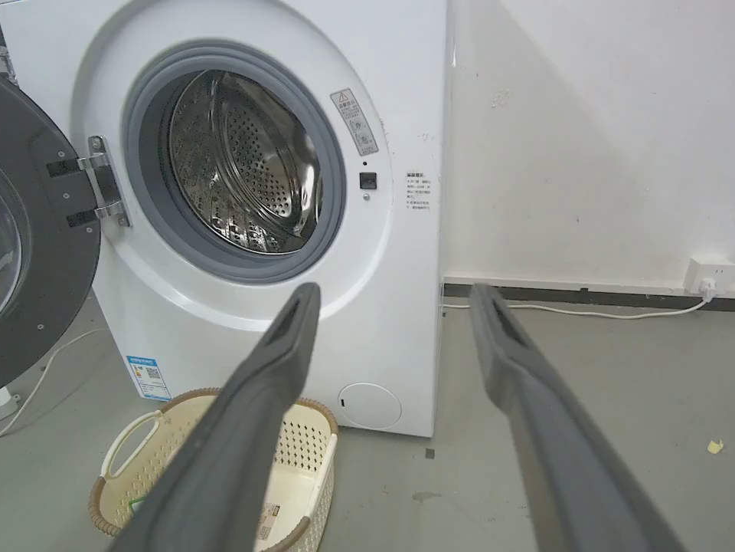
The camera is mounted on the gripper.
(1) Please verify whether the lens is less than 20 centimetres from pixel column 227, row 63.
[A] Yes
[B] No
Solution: [B]
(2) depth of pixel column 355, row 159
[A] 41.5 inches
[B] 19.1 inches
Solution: [B]
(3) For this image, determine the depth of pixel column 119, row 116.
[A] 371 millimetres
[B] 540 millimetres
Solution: [B]
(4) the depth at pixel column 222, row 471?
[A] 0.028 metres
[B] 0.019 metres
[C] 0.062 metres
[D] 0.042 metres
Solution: [C]
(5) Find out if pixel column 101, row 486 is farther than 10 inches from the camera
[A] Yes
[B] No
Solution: [A]
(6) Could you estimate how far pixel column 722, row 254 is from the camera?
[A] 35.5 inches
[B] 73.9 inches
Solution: [A]
